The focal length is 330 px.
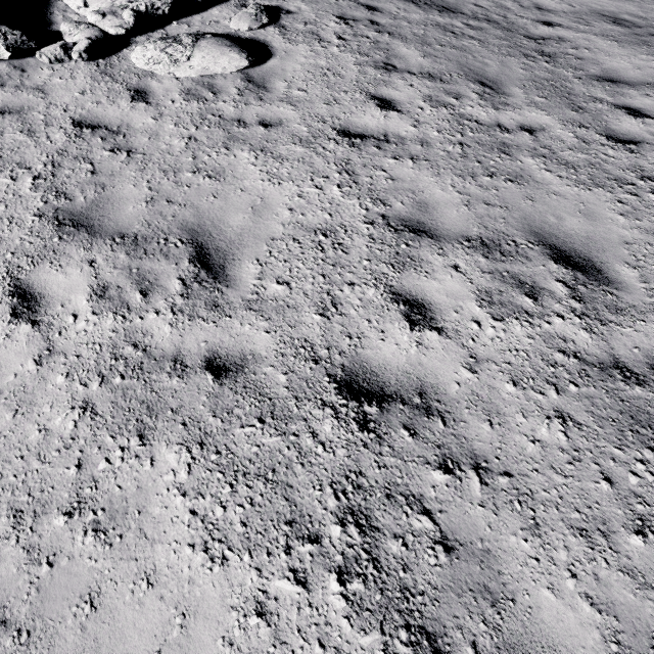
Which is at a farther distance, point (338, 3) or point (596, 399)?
point (338, 3)

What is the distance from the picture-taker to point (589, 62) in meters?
6.51

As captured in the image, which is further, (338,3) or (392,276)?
(338,3)

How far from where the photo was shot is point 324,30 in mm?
6824

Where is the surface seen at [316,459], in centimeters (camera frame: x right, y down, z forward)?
(-9, 105, 260)

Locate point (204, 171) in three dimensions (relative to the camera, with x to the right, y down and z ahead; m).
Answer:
(-1.73, -2.21, 4.64)

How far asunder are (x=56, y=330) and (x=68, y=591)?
2.32 metres

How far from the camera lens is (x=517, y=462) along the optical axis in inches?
101

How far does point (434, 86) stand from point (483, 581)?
699cm

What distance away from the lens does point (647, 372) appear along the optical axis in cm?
296

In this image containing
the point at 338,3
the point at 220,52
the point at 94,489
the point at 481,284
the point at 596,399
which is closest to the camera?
the point at 94,489

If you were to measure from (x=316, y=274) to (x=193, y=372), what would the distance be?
63.9 inches

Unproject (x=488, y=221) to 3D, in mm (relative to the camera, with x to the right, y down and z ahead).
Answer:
(1985, -1296, 4008)

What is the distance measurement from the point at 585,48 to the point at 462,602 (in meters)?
10.1

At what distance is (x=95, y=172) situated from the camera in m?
4.56

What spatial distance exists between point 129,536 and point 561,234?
5192mm

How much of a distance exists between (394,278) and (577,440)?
84.7 inches

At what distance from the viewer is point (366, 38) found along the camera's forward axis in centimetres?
665

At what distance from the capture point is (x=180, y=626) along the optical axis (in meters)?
2.08

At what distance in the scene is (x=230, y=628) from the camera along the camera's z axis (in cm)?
206

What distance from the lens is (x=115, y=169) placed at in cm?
461

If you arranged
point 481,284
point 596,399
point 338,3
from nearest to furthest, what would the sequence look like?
point 596,399 → point 481,284 → point 338,3
